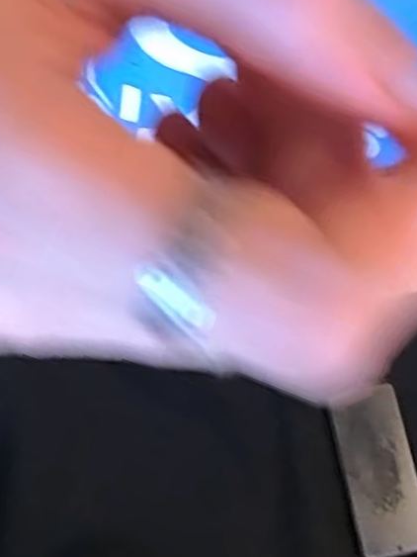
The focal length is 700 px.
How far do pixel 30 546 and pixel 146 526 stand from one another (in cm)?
10.8

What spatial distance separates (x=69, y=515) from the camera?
67.4 cm

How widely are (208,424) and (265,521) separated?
3.99 inches

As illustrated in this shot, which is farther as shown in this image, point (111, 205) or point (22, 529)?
point (22, 529)

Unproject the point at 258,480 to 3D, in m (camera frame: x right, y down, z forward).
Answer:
(0.046, 0.187, 0.680)

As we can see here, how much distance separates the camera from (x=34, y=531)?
0.671 metres

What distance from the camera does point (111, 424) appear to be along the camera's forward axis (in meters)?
0.692

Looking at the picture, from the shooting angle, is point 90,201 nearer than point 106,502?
Yes

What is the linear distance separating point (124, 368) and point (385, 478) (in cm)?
28.3

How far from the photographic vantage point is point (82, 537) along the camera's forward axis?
66.7 centimetres

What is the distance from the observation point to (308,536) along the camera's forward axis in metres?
0.692

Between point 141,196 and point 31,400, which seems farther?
point 31,400

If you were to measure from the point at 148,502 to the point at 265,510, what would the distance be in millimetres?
109

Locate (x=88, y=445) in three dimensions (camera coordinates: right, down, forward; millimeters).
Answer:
(-115, 158, 690)

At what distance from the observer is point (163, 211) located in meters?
0.077

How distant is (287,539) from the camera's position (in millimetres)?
684

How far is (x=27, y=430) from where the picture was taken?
696 millimetres

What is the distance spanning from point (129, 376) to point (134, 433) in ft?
0.175

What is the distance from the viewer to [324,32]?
8.5 cm

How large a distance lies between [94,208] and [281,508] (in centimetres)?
65.1

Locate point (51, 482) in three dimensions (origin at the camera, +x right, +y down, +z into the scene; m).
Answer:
(-0.148, 0.190, 0.683)
